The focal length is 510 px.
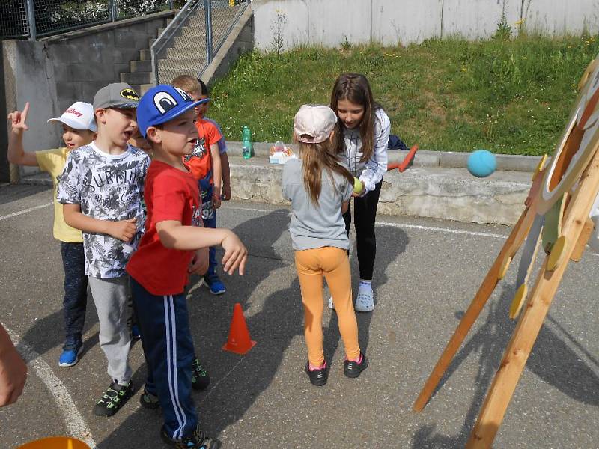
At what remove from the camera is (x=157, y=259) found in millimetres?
2330

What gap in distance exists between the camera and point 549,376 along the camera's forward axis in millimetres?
3131

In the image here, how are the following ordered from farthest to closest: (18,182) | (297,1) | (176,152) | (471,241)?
(297,1) > (18,182) > (471,241) > (176,152)

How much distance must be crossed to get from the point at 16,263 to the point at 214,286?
95.2 inches

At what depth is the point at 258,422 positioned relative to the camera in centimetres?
283

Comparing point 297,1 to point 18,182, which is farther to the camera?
point 297,1

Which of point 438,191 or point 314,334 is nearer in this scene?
point 314,334

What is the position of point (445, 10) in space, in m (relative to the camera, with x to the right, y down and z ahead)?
(3.02, -4.42, 10.57)

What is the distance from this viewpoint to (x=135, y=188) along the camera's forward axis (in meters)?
2.79

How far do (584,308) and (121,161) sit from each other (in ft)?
11.5

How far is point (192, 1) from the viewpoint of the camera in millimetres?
12820

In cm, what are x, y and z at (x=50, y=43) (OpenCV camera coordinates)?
(-480, -349, 988)

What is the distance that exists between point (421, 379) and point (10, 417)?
7.99 ft

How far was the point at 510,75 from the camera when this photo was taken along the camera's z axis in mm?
8914

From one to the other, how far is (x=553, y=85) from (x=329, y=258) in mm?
7316

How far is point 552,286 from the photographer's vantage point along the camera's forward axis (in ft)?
5.27

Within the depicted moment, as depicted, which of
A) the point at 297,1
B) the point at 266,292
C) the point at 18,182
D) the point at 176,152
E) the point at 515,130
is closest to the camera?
the point at 176,152

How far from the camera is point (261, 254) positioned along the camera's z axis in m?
5.39

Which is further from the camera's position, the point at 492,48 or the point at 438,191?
the point at 492,48

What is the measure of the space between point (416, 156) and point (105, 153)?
5479 mm

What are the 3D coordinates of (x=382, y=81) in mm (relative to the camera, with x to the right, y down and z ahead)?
(1578, -2720, 9758)

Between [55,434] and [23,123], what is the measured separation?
183 centimetres

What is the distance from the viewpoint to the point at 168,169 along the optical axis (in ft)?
7.31
